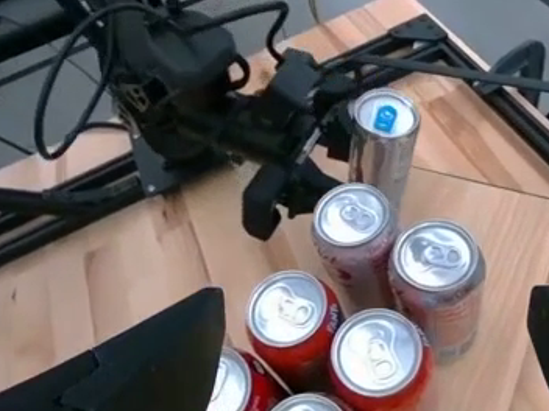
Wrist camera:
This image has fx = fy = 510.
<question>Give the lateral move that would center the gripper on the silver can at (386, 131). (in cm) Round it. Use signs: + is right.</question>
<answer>3</answer>
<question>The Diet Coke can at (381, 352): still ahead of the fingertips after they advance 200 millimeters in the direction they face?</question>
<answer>No</answer>
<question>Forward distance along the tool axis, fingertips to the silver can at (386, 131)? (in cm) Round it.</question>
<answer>29</answer>
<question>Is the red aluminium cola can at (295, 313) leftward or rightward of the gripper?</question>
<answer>left</answer>
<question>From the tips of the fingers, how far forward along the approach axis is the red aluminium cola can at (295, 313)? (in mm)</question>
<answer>187</answer>
